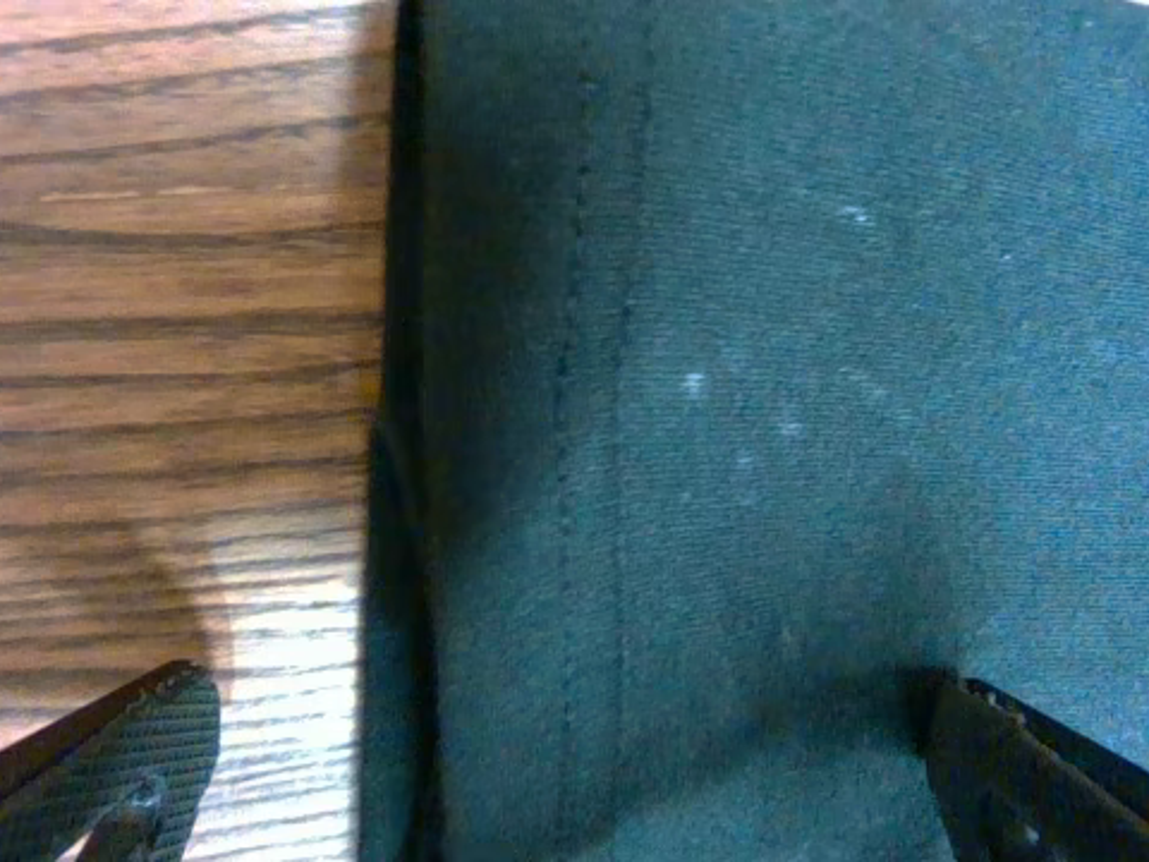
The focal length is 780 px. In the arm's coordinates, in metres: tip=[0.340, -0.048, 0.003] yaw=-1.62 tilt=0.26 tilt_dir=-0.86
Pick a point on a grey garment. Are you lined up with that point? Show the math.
Grey garment: at (877, 393)
Spot straight below the gripper: (564, 686)
Error right in the image ~ 0.040 m
Error up in the image ~ 0.036 m
Image right, in the arm's axes = (cos(yaw), sin(yaw)) = (cos(-1.62), sin(-1.62)) = (-0.049, -0.999)
Image up, in the arm's axes = (-sin(yaw), cos(yaw)) = (0.999, -0.049)
Move = error right * image right + error up * image up = 0.040 * (-0.049, -0.999) + 0.036 * (0.999, -0.049) = (0.034, -0.042) m
Goal = tip + move = (0.340, -0.048) + (0.034, -0.042) = (0.374, -0.090) m
Length of the move = sqrt(0.034**2 + (-0.042)**2) = 0.054 m
Lined up (within 0.02 m)? 0.054 >= 0.02, so no
